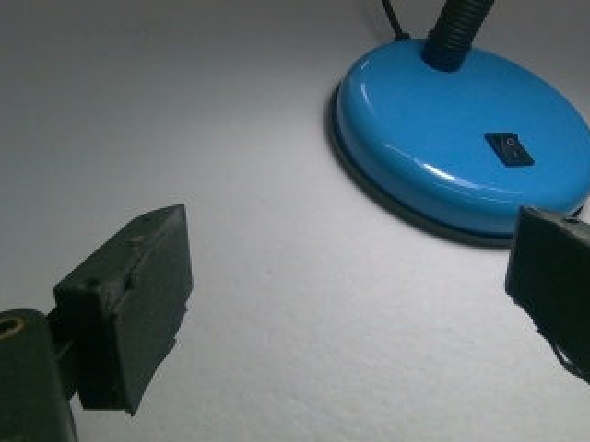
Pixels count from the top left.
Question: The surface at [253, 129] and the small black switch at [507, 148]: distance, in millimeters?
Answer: ~124 mm

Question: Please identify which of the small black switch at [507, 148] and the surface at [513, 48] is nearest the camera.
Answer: the small black switch at [507, 148]

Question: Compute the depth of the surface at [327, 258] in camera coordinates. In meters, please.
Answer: ~0.166 m

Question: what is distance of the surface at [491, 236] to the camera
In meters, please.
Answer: ~0.176 m

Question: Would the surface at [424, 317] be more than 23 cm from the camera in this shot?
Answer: no

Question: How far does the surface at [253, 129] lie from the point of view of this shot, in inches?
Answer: ~8.2 in

